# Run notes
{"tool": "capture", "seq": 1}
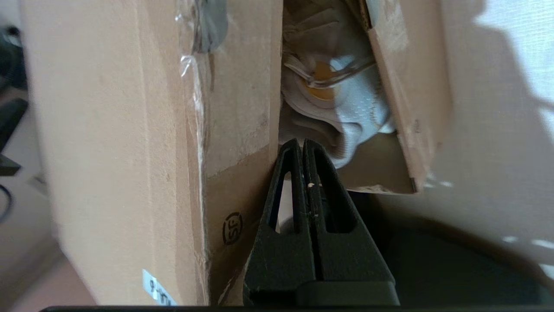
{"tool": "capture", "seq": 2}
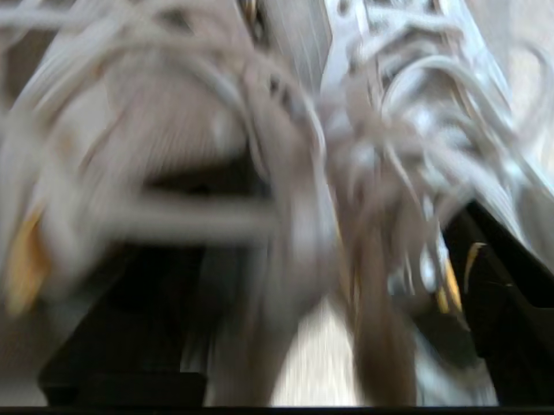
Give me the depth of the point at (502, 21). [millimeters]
184
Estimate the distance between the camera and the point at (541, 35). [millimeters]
188
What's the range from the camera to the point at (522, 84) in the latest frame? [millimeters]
195
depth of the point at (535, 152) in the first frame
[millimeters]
258
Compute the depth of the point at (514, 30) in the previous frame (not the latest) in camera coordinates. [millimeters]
207
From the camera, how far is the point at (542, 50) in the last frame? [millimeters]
190
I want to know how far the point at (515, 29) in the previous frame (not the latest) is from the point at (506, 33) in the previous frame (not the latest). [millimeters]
6
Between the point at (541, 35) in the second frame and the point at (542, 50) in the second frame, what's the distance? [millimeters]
8
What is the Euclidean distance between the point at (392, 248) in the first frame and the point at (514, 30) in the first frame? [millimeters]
284
